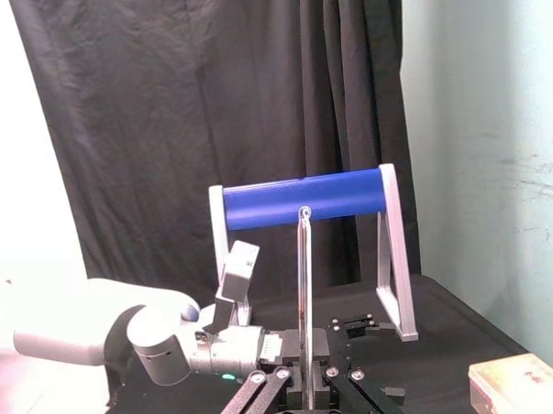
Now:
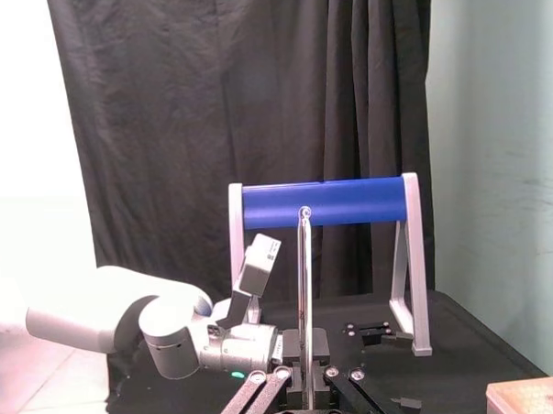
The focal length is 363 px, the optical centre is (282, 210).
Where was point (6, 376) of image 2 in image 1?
[3, 390]
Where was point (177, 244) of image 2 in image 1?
[165, 244]
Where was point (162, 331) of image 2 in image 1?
[151, 341]
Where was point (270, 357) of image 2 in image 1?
[259, 358]
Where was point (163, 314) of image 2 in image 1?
[151, 324]
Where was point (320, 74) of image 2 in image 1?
[296, 66]
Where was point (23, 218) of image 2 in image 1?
[6, 229]
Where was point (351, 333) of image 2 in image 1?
[336, 328]
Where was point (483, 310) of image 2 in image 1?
[470, 289]
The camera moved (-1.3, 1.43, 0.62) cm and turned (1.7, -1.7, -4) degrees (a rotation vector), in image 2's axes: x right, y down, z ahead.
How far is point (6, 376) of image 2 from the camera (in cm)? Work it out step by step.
Same point in image 1: (3, 390)
Lens distortion: small
Without the rotation = (3, 390) rotated by (-1.7, 1.7, 4) degrees = (4, 380)
Disparity in y = 380 − 376 = 4 px, too small to triangulate
Estimated depth ≈ 181.0 cm
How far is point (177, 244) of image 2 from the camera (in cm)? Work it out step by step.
Same point in image 1: (165, 244)
Lens distortion: small
Without the rotation = (165, 244) rotated by (-1.7, 1.7, 4) degrees = (174, 247)
Disparity in x = 174 − 177 = -3 px, too small to triangulate
Estimated depth ≈ 143.5 cm
